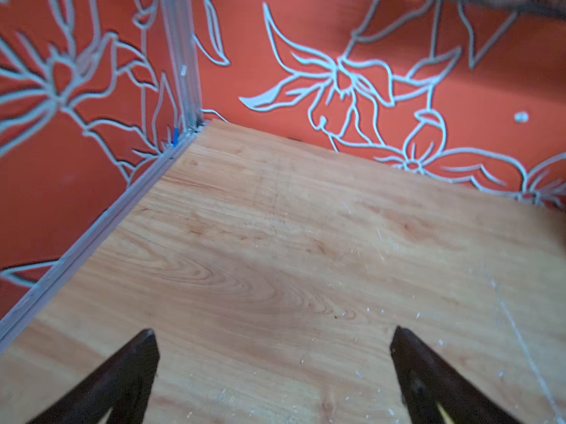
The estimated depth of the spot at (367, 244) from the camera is 374 mm.
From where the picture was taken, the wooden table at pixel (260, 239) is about 355 mm away.
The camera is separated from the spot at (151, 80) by 414 mm.
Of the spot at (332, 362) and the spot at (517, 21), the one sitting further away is the spot at (517, 21).
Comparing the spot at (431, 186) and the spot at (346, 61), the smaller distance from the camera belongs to the spot at (346, 61).
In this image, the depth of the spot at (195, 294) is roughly 290 mm.
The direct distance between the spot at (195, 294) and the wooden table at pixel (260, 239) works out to 114 mm.
